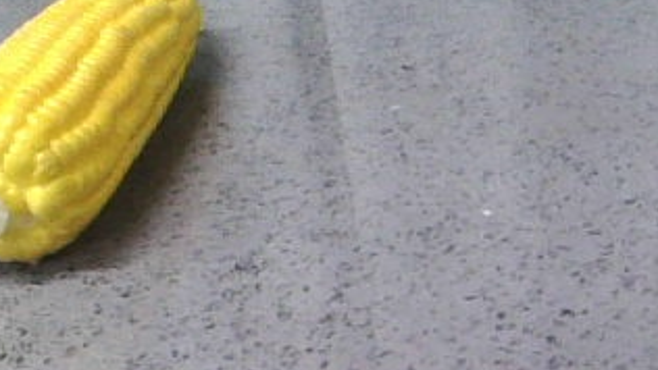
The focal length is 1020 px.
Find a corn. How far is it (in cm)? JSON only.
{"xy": [17, 154], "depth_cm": 25.8}
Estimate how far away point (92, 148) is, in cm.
27.4
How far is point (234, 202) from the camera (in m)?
0.30
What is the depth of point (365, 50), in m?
0.39
